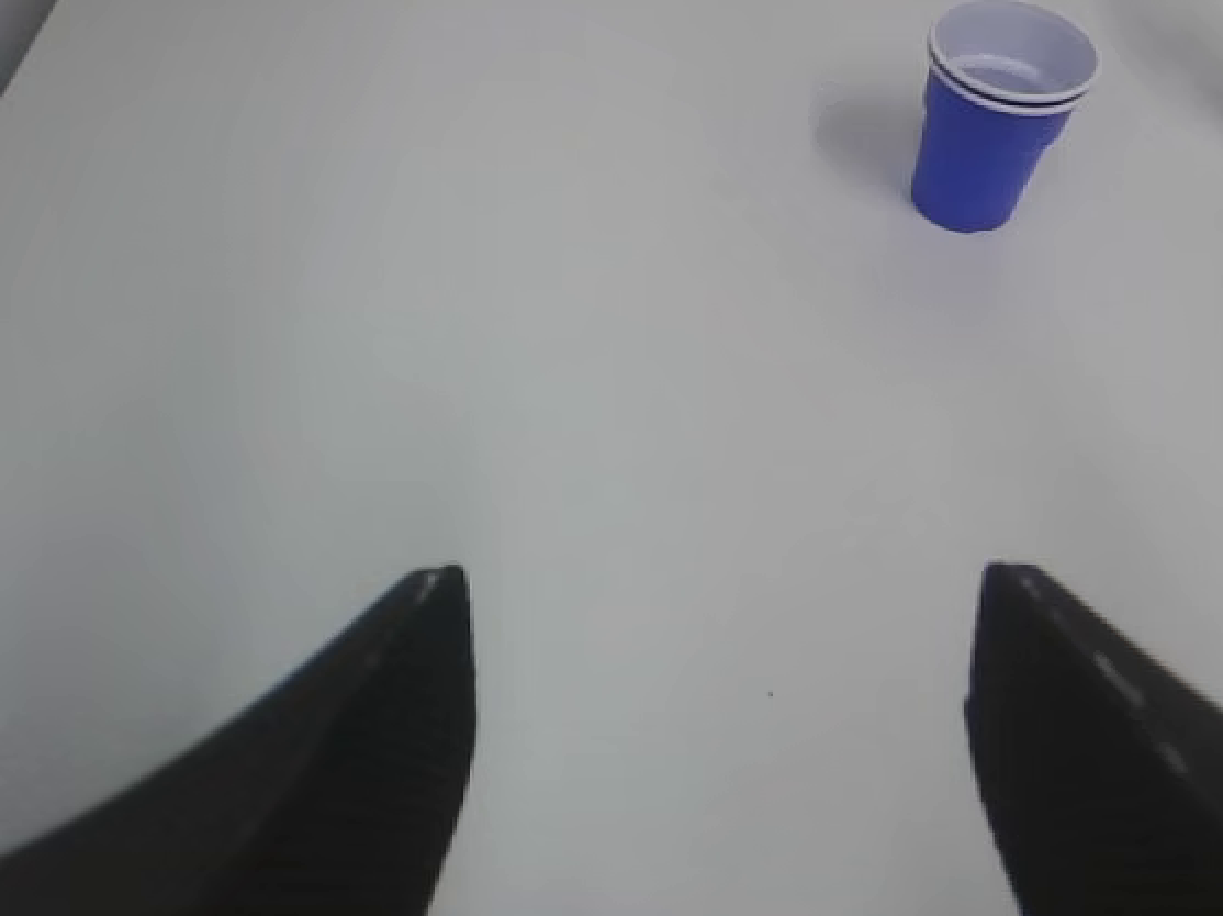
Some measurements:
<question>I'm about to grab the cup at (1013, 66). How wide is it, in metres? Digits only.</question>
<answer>0.060</answer>
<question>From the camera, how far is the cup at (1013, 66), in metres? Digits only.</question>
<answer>0.514</answer>
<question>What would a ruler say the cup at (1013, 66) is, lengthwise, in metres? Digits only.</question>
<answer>0.105</answer>
